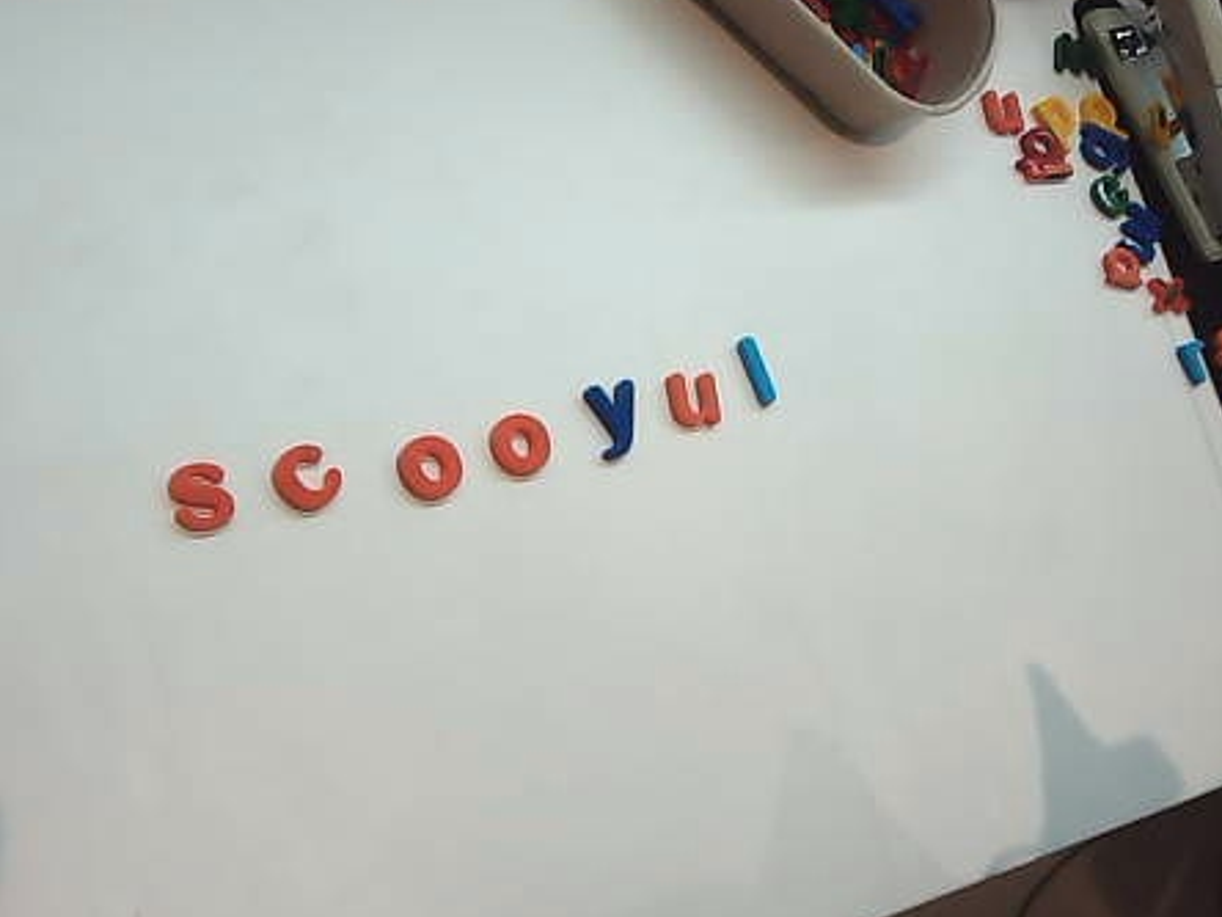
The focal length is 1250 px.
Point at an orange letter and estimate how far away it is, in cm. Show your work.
Location: (205, 502)
Opposite edges: (200, 464), (200, 532)
Size in the image = 532 − 464 = 68 px
Real size ≈ 2.4 cm
Distance from the camera = focal length × real size ÷ size in the image = 1250 × 2.4 ÷ 68 = 44.1 cm
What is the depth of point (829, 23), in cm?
61.7
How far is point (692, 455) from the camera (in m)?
0.535
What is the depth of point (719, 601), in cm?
52.1
